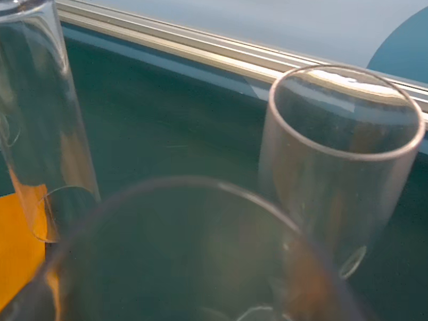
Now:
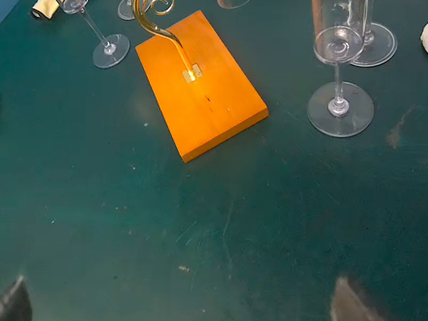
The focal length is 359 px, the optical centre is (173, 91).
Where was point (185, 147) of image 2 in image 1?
out of view
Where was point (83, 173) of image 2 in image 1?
out of view
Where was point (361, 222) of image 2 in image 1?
out of view
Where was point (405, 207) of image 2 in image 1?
out of view
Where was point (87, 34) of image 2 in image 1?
out of view
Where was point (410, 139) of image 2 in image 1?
out of view
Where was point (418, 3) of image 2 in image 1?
[364, 295]
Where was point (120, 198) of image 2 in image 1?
out of view
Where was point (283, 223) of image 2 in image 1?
out of view
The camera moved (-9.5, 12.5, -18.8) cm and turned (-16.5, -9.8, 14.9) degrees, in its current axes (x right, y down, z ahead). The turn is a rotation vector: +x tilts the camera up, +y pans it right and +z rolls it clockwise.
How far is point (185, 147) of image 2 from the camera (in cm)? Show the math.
Same point in image 1: out of view, so can't triangulate
Depth ≈ 44.2 cm
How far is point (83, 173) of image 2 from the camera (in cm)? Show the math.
Same point in image 1: out of view, so can't triangulate
Depth ≈ 50.0 cm
